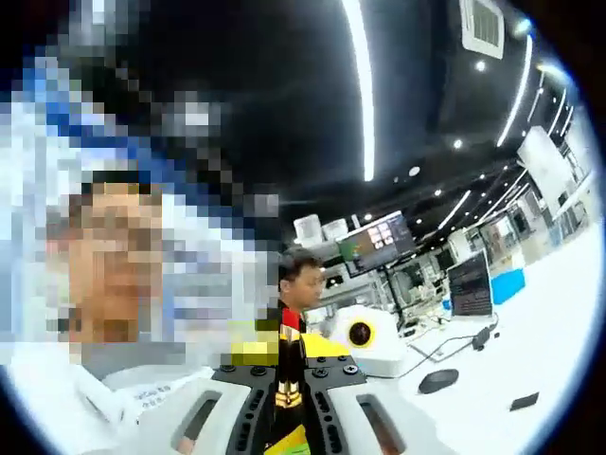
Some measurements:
straight-line distance the surface at (x=355, y=390) to the surface at (x=311, y=356) (inches) = 1.1
more distant: the surface at (x=318, y=382) or the surface at (x=318, y=353) = surface at (x=318, y=353)
measured depth of the surface at (x=327, y=373) (inches) = 2.5
d(the surface at (x=318, y=353), the surface at (x=374, y=390)) (inches) = 1.3
